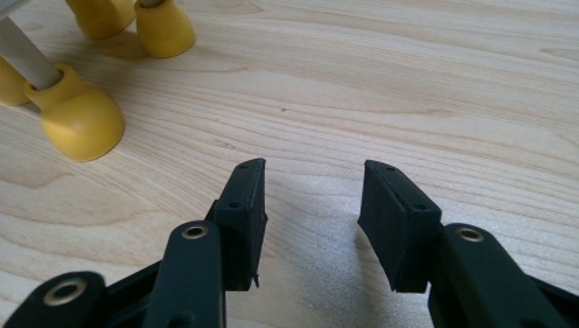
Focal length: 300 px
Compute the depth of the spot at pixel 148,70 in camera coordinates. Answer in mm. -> about 187 mm
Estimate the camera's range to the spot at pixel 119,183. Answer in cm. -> about 14.0 cm
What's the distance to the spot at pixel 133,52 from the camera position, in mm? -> about 199 mm
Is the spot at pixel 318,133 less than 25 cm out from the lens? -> yes
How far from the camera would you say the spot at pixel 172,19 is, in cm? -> about 18.1 cm
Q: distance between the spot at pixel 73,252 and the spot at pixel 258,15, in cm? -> about 18.0 cm
